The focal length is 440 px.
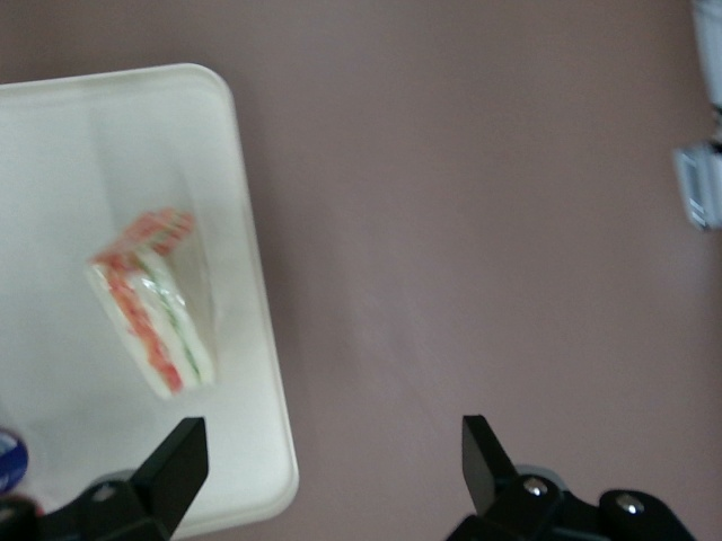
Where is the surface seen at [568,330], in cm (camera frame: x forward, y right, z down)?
(39.9, 18.6, 5.5)

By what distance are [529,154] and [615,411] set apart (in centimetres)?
25.3

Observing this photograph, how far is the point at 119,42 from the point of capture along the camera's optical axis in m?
0.354

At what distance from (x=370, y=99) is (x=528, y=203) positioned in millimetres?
169

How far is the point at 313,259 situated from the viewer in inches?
14.67

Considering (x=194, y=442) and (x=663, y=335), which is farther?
(x=663, y=335)

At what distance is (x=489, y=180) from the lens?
38.9 cm

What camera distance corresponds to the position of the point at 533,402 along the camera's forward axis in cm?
39.6

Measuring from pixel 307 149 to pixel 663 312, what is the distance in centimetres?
36.5

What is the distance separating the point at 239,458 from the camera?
36.5cm

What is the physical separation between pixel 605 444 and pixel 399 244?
27.1cm

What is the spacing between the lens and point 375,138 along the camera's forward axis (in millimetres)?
378

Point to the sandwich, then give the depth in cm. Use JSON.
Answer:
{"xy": [151, 304], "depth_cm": 28.5}

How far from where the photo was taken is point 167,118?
0.357m

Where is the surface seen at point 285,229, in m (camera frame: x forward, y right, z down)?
(0.370, -0.068, -0.036)

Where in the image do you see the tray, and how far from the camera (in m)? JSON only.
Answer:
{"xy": [67, 169], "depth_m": 0.349}

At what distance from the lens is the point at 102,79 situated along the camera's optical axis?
0.351m

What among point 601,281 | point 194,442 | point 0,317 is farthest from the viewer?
point 601,281

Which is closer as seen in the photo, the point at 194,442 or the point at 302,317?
the point at 194,442
